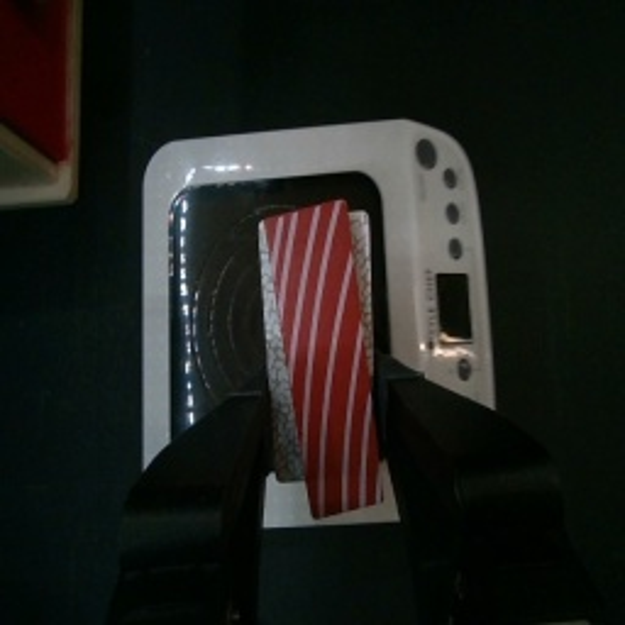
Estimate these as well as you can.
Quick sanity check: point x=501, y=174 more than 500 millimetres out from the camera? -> No
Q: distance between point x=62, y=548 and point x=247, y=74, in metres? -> Roughly 0.204 metres in a straight line.
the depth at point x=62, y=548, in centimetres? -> I'd estimate 19.1 centimetres.
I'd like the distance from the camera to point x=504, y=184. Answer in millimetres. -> Point x=504, y=184 sits about 187 millimetres away.
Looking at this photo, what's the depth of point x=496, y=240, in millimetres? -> It's about 186 millimetres away.
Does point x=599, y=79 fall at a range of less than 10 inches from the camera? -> Yes
